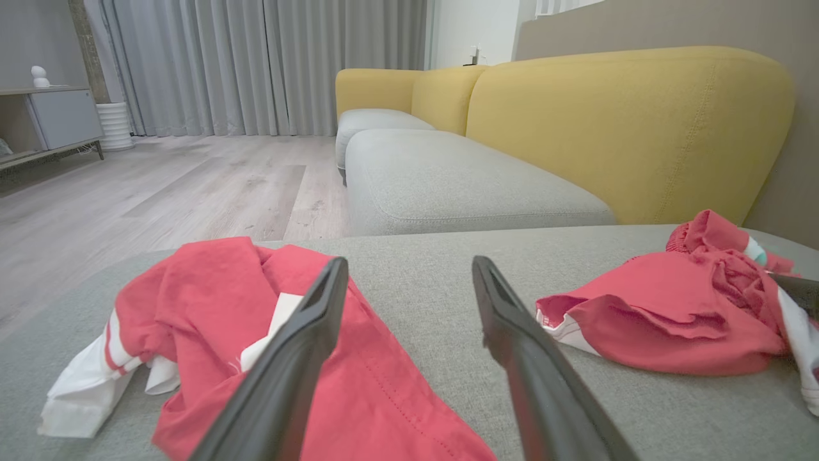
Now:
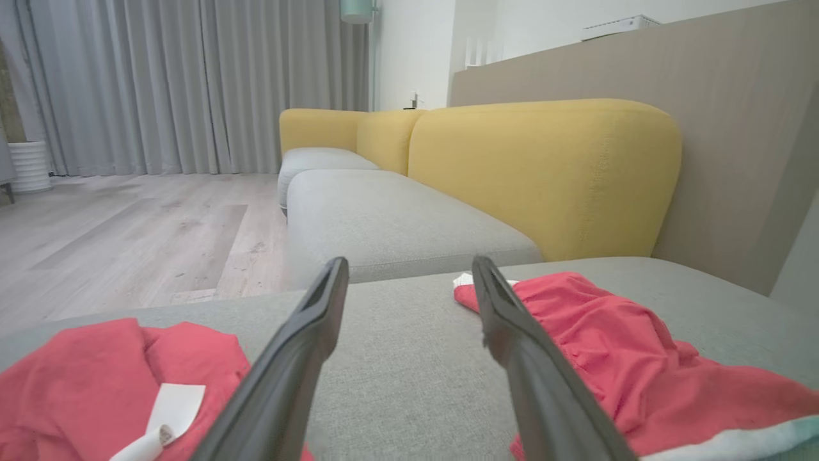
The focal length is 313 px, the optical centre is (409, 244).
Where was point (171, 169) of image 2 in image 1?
[235, 130]
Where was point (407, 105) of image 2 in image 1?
[466, 61]
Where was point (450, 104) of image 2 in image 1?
[516, 57]
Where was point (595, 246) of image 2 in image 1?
[679, 212]
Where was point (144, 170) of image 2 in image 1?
[212, 131]
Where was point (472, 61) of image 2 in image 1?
[543, 10]
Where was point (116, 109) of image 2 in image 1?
[186, 72]
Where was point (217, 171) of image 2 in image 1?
[277, 133]
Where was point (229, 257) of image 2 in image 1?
[292, 213]
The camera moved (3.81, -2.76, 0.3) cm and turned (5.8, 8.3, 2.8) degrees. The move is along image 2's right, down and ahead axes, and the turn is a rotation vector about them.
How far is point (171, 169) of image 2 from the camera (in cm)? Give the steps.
Match in image 1: (235, 130)
Lens distortion: small
Without the rotation = (235, 130) rotated by (-5.8, -8.3, -2.8) degrees = (172, 166)
Parallax in y = 166 - 169 = -3 px, too small to triangulate
Depth by eye ≈ 301.3 cm
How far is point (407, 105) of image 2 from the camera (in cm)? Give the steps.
Match in image 1: (466, 61)
Lens distortion: small
Without the rotation = (466, 61) rotated by (-5.8, -8.3, -2.8) degrees = (411, 102)
Parallax in x = 411 - 407 = 4 px, too small to triangulate
Depth by eye ≈ 240.1 cm
